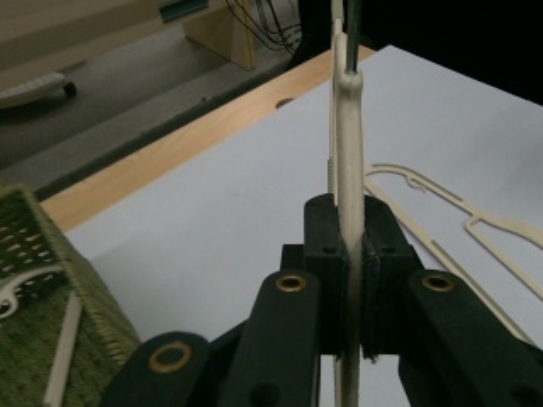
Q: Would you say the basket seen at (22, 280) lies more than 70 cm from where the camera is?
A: nope
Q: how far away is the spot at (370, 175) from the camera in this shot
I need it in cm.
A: ~46.4 cm
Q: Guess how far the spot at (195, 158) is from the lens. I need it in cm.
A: ~51.1 cm
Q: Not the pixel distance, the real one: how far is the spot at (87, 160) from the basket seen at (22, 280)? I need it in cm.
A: ~120.5 cm
